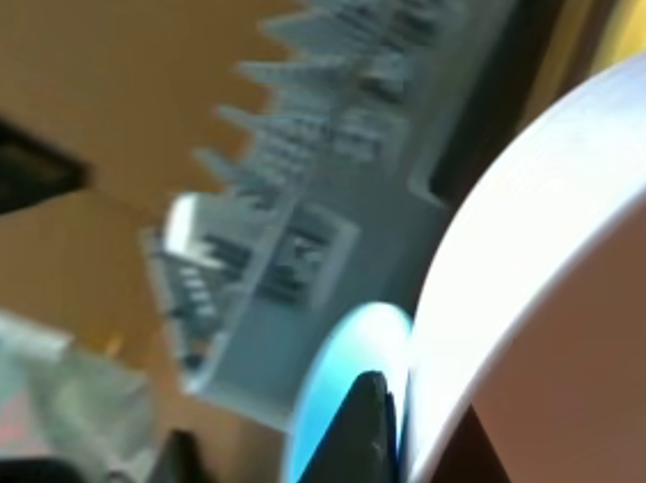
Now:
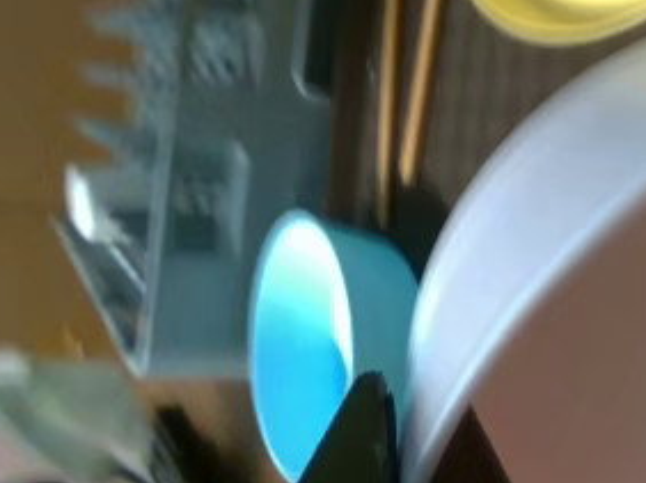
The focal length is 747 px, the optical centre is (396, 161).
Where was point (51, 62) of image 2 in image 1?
[190, 84]
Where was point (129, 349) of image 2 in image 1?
[189, 364]
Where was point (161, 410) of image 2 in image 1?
[177, 433]
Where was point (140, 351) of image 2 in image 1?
[203, 370]
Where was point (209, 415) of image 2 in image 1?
[223, 452]
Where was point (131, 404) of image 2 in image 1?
[145, 417]
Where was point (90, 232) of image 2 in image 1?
[177, 246]
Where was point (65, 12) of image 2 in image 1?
[218, 44]
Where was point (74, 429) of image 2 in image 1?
[83, 422]
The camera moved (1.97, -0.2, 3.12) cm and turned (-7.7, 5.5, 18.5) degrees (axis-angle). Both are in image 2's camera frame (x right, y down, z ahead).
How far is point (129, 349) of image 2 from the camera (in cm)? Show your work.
Same point in image 1: (189, 364)
Lens distortion: small
With the camera's turn undone = (189, 364) rotated by (7.7, -5.5, -18.5) degrees = (179, 331)
Parallax in x = 179 - 129 = 50 px
Pixels from centre = 179 - 396 = -217 px
Depth = (focal length × move right - pixels from centre × move ahead) / parallax = (747 × 1.97 - (-217) × 3.12) / 50 = (1471.59 - (-677.04)) / 50 = 2148.63 / 50 = 43.0 cm
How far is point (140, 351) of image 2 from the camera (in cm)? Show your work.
Same point in image 1: (203, 370)
Lens distortion: small
With the camera's turn undone = (203, 370) rotated by (7.7, -5.5, -18.5) degrees = (194, 331)
Parallax in x = 194 - 140 = 54 px
Pixels from centre = 194 - 396 = -202 px
Depth = (focal length × move right - pixels from centre × move ahead) / parallax = (747 × 1.97 - (-202) × 3.12) / 54 = (1471.59 - (-630.24)) / 54 = 2101.83 / 54 = 38.9 cm
